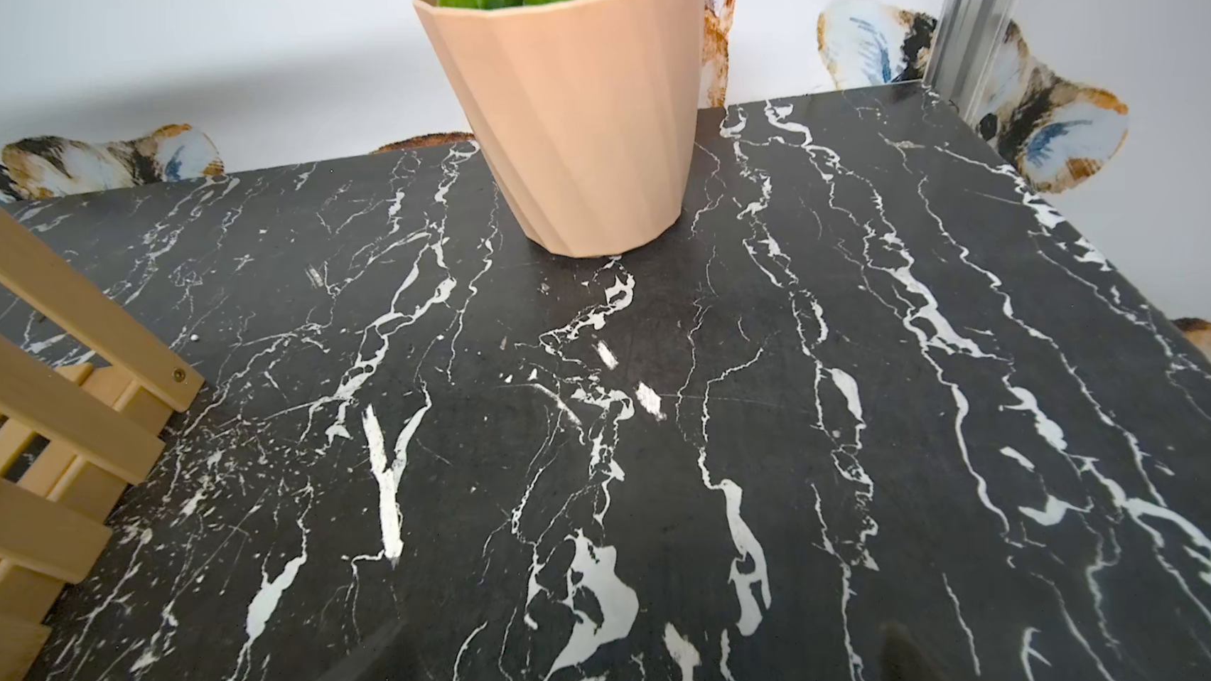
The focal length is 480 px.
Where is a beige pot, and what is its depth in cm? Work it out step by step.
Location: (573, 77)
Opposite edges: (565, 1), (609, 253)
Size in the image = √((609 − 565)² + (253 − 1)²) = 256 px
Actual size ≈ 11.3 cm
Depth = focal length × actual size / size in the image = 480 × 11.3 / 256 = 21.2 cm
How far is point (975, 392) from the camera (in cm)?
20.2
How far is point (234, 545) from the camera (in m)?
0.194
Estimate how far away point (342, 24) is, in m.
0.371
